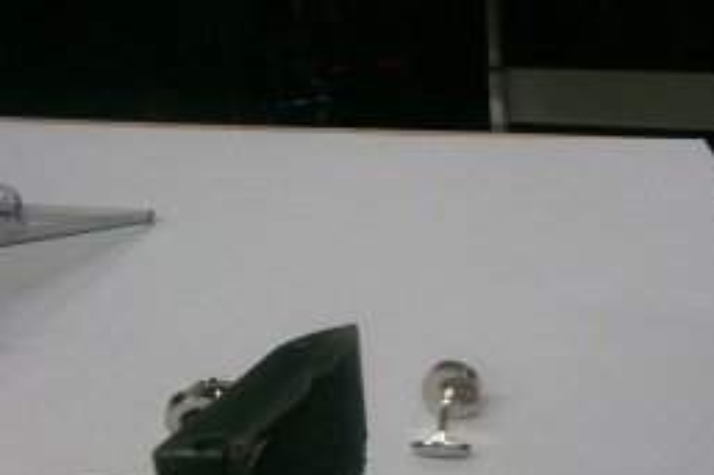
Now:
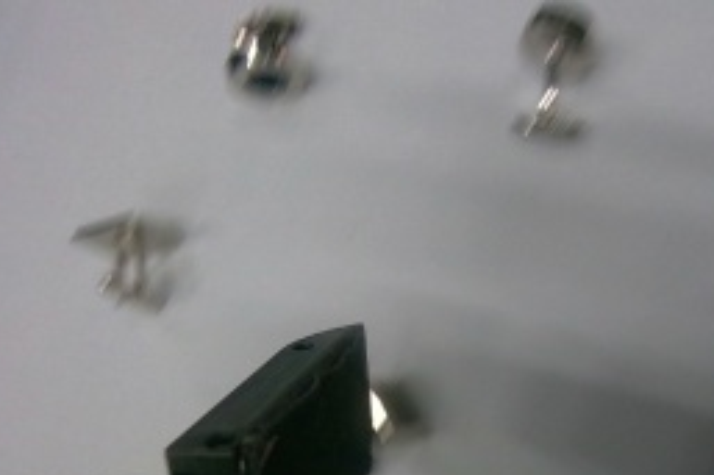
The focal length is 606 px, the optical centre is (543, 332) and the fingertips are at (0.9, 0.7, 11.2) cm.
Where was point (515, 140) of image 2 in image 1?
[412, 459]
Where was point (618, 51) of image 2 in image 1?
[499, 399]
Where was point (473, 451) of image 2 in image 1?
out of view
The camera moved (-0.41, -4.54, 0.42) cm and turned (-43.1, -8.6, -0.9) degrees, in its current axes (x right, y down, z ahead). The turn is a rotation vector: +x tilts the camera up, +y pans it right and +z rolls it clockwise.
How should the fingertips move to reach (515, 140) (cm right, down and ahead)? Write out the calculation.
Match in image 1: (412, 459)
Lens distortion: small
Without the rotation = (412, 459) rotated by (43.1, 8.6, 0.9) degrees = (499, -36)
Parallax in y = -36 - 140 = -176 px
Pixels from centre = -36 - 332 = -368 px
Depth = (focal length * move down - pixels from centre * move ahead) / parallax = (606 * (-4.54) - (-368) * 0.42) / (-176) = (-2751.24 - (-154.56)) / (-176) = -2596.68 / (-176) = 14.8 cm
Right of the camera = (x - centre x) * depth / focal length = (515 - 543) * 14.8 / 606 = -0.7 cm
Down from the camera = (y - centre y) * depth / focal length = (140 - 332) * 14.8 / 606 = -4.7 cm
From the fingertips = (right, down, depth) - fingertips = (-0.7, -4.7, 14.8) - (0.9, 0.7, 11.2) = (-1.6, -5.4, 3.6) cm
Between the fingers? no
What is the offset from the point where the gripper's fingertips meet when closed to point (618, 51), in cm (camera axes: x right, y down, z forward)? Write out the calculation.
Match in image 1: (499, 399)
Lens distortion: small
Without the rotation = (499, 399) rotated by (43.1, 8.6, 0.9) degrees = (599, -123)
Parallax in y = -123 - 51 = -174 px
Pixels from centre = -123 - 332 = -455 px
Depth = (focal length * move down - pixels from centre * move ahead) / parallax = (606 * (-4.54) - (-455) * 0.42) / (-174) = (-2751.24 - (-191.1)) / (-174) = -2560.14 / (-174) = 14.7 cm
Right of the camera = (x - centre x) * depth / focal length = (618 - 543) * 14.7 / 606 = 1.8 cm
Down from the camera = (y - centre y) * depth / focal length = (51 - 332) * 14.7 / 606 = -6.8 cm
From the fingertips = (right, down, depth) - fingertips = (1.8, -6.8, 14.7) - (0.9, 0.7, 11.2) = (0.9, -7.5, 3.5) cm
Between the fingers? no
